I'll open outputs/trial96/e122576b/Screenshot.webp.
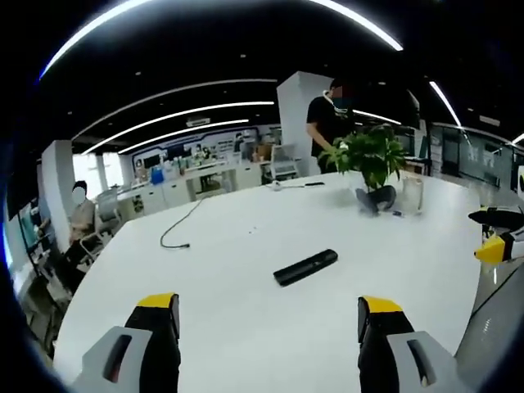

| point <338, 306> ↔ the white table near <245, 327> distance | 15.8 cm |
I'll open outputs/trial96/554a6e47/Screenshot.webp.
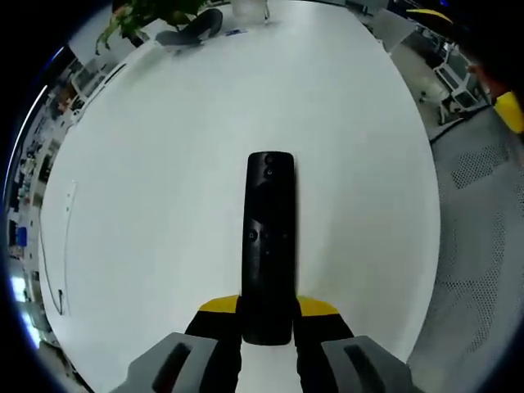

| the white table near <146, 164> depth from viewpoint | 16.0 cm |
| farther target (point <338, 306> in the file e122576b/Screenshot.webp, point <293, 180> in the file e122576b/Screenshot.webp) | Point <293, 180> in the file e122576b/Screenshot.webp |
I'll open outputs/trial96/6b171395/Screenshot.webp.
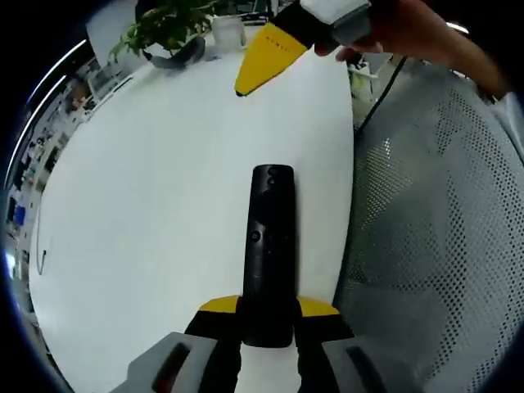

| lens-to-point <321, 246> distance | 13.7 cm |
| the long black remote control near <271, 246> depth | 10.9 cm |
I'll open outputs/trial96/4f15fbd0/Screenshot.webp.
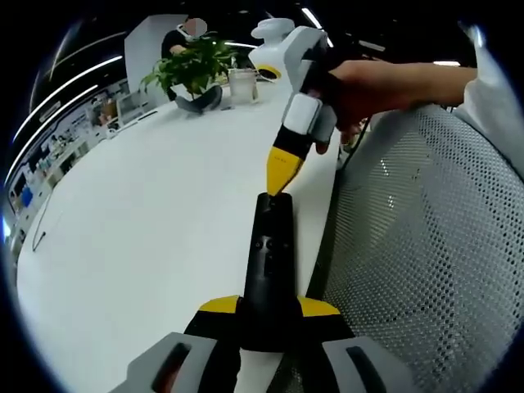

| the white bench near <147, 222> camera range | 18.2 cm |
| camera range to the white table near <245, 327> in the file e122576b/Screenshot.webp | 23.2 cm |
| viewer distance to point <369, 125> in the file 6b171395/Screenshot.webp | 15.9 cm |
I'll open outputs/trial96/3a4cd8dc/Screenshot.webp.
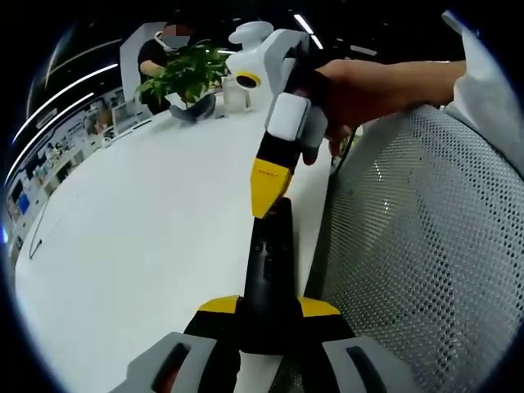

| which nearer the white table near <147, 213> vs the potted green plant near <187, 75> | The white table |
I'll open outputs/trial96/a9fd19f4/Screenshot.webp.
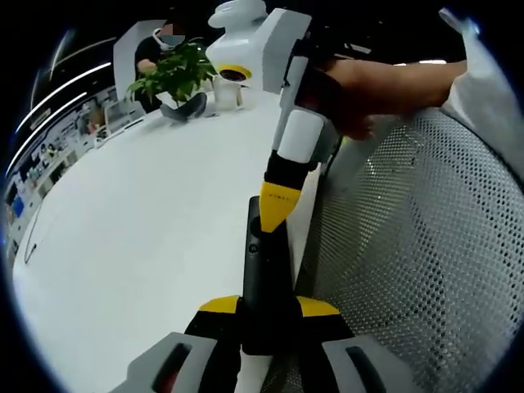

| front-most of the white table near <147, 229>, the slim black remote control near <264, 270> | The slim black remote control |
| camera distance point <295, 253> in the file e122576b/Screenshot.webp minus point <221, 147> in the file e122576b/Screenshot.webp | -448.9 cm |
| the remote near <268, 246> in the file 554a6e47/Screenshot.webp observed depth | 11.0 cm |
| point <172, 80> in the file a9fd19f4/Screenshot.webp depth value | 39.0 cm |
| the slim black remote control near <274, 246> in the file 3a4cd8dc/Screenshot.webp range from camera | 12.6 cm |
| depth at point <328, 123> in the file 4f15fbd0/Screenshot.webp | 12.3 cm |
